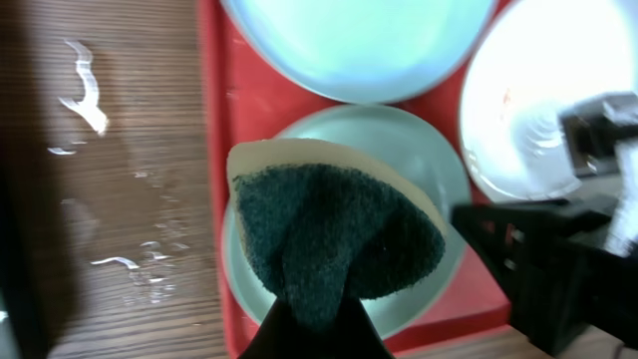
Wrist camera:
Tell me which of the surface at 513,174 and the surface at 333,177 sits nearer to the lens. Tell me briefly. The surface at 333,177, it seems.
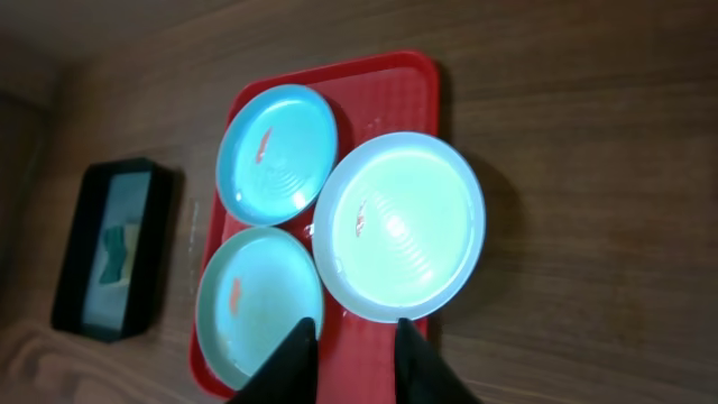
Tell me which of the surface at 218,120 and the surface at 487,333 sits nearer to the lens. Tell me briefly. The surface at 487,333, it seems.
